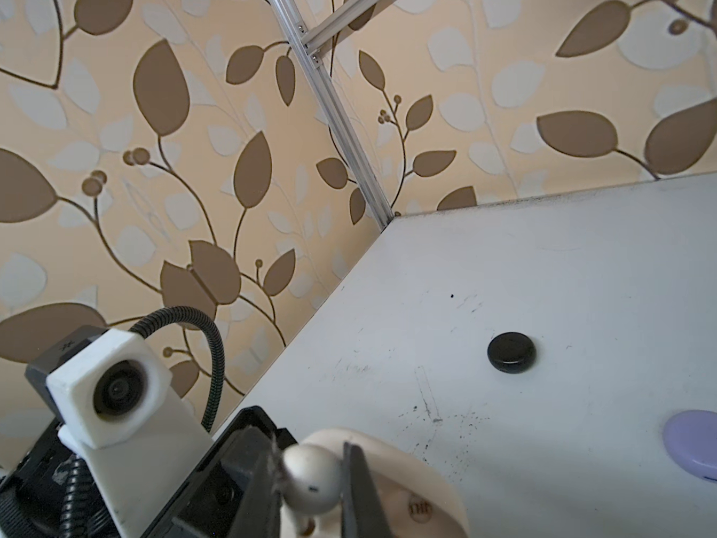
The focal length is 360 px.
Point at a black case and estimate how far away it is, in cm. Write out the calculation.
Position in the image: (511, 351)
Endpoints: (511, 332), (511, 373)
Span in the image = 373 - 332 = 41 px
Real span: about 4.6 cm
Distance = focal length * real span / span in the image = 360 * 4.6 / 41 = 40.4 cm
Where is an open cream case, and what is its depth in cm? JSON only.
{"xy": [415, 487], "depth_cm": 10.2}
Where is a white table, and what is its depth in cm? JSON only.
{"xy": [587, 264], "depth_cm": 46.6}
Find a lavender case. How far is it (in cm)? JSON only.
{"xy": [712, 457], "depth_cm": 25.4}
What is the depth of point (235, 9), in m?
0.71
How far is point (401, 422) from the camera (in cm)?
42.8
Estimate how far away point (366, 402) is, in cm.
48.3
